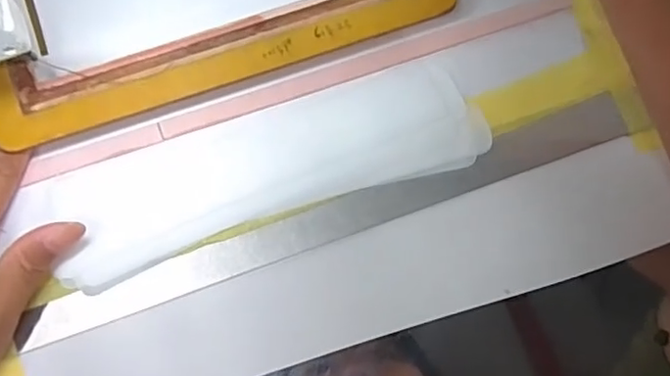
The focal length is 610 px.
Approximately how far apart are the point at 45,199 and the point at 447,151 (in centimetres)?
19.9

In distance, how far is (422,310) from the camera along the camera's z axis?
30.3 cm

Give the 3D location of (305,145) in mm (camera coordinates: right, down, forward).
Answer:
(-15, -21, 307)

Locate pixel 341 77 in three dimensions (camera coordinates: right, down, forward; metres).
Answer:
(0.003, -0.056, 0.312)

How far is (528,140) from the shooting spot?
0.316 metres

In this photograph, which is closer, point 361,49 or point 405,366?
point 361,49

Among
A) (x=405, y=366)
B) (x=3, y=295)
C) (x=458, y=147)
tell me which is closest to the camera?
(x=3, y=295)

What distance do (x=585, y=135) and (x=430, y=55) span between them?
9.0 centimetres

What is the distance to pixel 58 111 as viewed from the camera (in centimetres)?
28.8

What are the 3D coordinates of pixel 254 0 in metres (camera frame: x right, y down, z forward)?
(-0.043, -0.100, 0.326)

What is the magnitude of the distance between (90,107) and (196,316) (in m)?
0.112

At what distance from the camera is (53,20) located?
12.40 inches

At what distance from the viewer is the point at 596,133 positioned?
314 millimetres

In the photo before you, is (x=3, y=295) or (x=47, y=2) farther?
(x=47, y=2)

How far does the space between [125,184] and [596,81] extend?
24.0 centimetres

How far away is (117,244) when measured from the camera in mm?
291

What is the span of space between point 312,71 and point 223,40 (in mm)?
47

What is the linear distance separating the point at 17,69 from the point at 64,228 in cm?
8.1

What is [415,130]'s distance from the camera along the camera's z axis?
0.307 m

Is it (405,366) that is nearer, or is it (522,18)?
(522,18)

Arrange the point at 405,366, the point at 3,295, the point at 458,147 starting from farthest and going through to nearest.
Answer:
1. the point at 405,366
2. the point at 458,147
3. the point at 3,295

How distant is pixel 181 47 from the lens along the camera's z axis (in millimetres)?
295

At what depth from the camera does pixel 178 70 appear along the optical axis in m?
0.291
